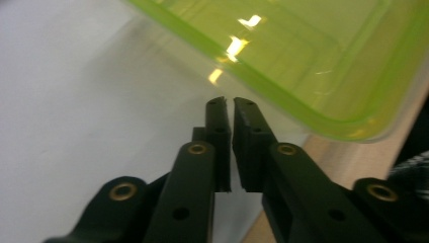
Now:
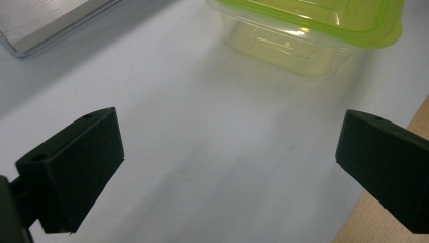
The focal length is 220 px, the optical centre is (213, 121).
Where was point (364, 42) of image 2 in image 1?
moved
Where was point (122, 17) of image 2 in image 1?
out of view
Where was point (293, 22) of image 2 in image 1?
moved
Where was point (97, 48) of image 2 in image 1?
out of view
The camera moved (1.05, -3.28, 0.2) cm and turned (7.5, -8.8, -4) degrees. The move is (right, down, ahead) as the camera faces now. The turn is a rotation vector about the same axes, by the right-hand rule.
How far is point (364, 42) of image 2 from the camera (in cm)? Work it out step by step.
In image 1: it moved, so can't triangulate
Estimated depth ≈ 10.6 cm
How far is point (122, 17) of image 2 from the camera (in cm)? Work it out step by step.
In image 1: out of view, so can't triangulate
Estimated depth ≈ 19.8 cm
